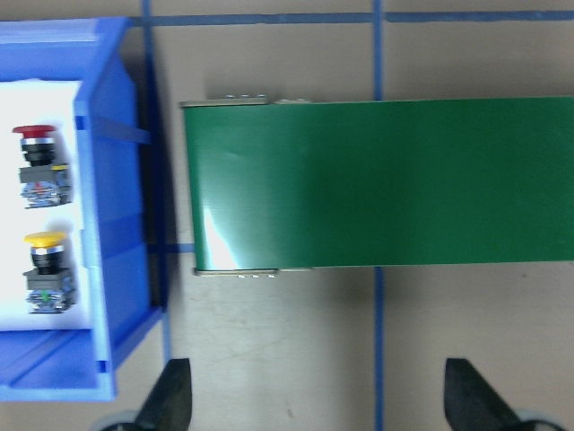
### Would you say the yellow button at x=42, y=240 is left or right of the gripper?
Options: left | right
left

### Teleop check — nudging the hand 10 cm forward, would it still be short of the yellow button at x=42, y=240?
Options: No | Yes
Yes

